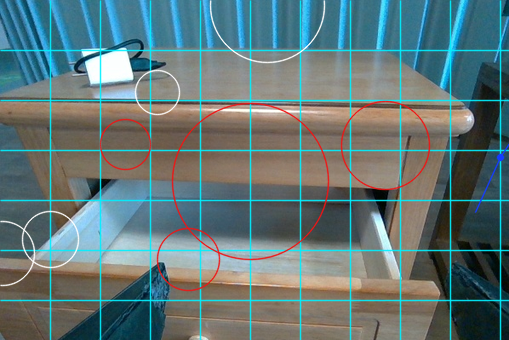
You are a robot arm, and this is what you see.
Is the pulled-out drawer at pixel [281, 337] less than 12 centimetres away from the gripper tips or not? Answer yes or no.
no
